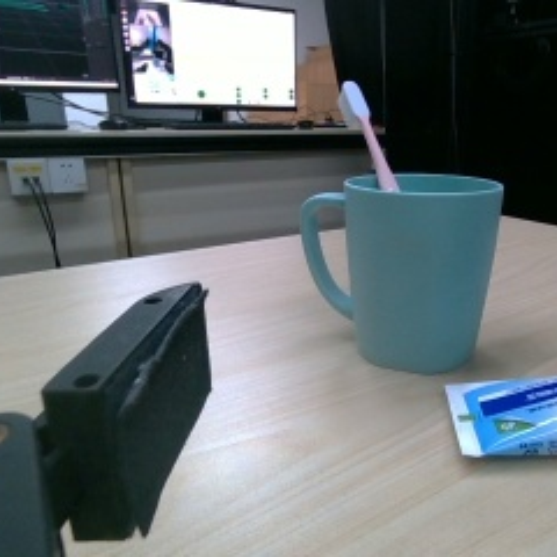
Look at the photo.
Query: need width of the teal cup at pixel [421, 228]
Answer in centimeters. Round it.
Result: Just about 11cm.
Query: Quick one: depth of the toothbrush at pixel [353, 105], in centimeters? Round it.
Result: Roughly 32cm.
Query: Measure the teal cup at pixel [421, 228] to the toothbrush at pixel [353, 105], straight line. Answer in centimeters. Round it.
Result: ~12cm
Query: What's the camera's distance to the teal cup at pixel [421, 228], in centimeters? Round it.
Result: It's about 25cm away.
